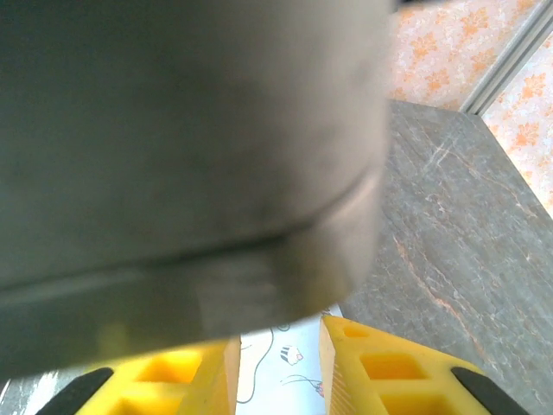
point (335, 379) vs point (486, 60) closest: point (335, 379)
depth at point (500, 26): 653 mm
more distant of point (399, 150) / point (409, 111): point (409, 111)
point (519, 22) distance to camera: 650 mm
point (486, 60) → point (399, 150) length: 334 mm
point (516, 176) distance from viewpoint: 620 mm
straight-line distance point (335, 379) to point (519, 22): 831 mm
